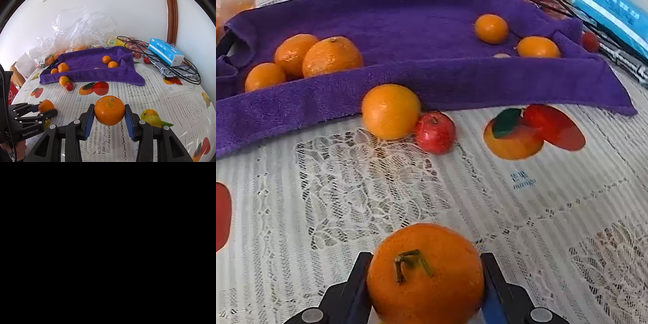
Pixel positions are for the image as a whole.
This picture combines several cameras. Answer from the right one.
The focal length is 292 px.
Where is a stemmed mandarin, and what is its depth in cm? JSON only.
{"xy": [426, 280], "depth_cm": 8.8}
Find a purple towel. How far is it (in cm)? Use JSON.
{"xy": [402, 24], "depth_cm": 28.0}
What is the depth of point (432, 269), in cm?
9.0
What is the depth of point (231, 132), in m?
0.15
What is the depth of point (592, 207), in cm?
15.7
